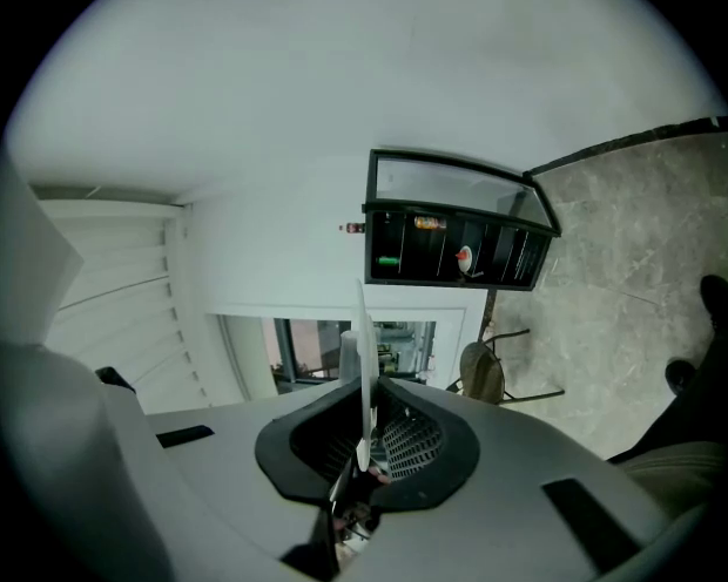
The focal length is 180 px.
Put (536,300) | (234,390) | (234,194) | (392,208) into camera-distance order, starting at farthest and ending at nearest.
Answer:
(234,390) > (234,194) > (536,300) > (392,208)

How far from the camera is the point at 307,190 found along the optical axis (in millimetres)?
1038

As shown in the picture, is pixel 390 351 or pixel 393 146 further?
pixel 390 351

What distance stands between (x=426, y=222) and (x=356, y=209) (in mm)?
456

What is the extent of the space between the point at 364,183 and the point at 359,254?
445 mm

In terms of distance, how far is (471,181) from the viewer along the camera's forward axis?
2.590 ft

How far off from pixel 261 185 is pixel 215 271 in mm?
794

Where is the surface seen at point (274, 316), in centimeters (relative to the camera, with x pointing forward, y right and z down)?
(129.6, -69.9, 19.4)

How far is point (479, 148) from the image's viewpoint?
622 mm

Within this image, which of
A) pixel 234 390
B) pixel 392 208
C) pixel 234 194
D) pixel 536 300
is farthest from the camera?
pixel 234 390

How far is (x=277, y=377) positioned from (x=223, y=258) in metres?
1.354

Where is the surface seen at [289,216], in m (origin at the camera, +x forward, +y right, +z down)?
(1.094, -0.499, -0.497)

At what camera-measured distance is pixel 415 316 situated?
123.8cm

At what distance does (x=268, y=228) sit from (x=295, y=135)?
657mm

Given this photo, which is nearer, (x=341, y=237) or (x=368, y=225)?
(x=368, y=225)

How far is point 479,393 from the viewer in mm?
668

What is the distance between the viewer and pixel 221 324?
1.575m

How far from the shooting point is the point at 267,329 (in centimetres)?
162.3

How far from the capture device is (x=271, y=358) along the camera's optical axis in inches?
67.35

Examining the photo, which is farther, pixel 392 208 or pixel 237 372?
pixel 237 372

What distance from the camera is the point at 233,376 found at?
1.687 m

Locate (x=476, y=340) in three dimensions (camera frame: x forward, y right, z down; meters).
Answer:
(1.271, 0.916, 0.408)

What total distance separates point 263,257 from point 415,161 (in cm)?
113.8
